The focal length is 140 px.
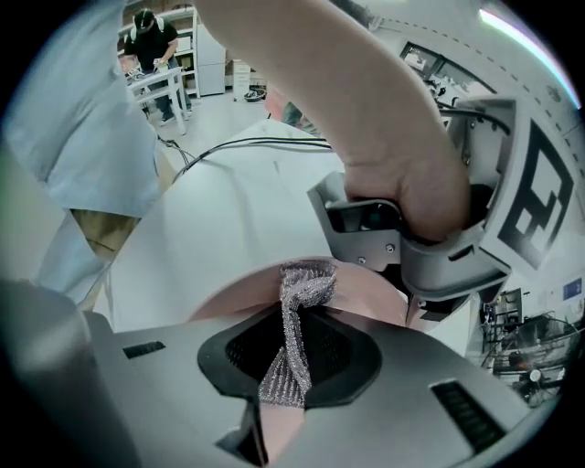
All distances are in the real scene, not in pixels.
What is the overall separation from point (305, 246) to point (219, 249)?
94 millimetres

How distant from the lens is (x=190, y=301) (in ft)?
0.351

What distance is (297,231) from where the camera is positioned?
160 millimetres

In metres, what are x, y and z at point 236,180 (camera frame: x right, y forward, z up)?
(-0.077, 0.173, 0.075)

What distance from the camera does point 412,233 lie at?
6.2 centimetres

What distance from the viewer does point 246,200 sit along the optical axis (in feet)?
0.536

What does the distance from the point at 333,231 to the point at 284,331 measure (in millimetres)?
84

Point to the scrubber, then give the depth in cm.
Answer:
[304, 285], 10.6 cm

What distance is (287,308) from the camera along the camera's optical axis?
9.8 cm

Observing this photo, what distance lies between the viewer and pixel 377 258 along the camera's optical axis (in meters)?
0.081

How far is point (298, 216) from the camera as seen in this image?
0.169 m

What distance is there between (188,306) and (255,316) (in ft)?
0.267

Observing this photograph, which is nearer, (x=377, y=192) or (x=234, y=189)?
(x=377, y=192)

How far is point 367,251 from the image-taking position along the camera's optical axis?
8.4 cm

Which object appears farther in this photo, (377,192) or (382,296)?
(382,296)

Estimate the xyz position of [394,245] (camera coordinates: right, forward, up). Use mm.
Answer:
(60, 70, -6)

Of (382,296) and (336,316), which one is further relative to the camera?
(382,296)

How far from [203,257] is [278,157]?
18.3 centimetres
